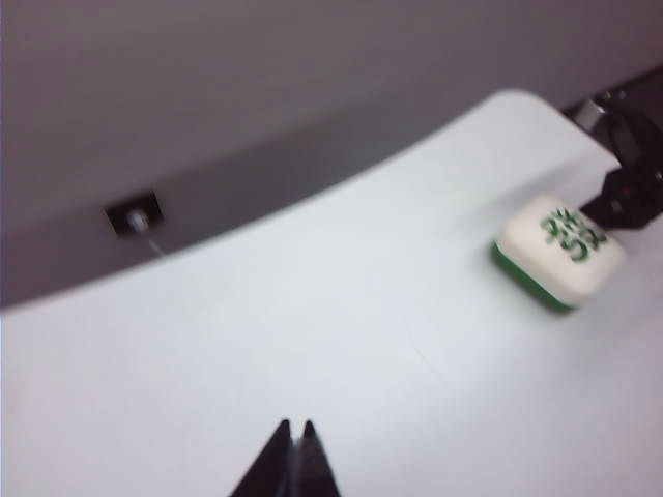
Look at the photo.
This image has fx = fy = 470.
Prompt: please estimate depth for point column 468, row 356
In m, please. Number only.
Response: 0.423

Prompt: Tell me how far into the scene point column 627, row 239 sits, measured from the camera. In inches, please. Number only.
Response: 20.4

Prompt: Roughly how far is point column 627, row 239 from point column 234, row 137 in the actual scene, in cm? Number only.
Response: 62.3

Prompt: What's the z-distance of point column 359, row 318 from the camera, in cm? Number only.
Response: 43.6

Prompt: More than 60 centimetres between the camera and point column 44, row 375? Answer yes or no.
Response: No

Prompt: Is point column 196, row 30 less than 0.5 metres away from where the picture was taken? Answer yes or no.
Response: No

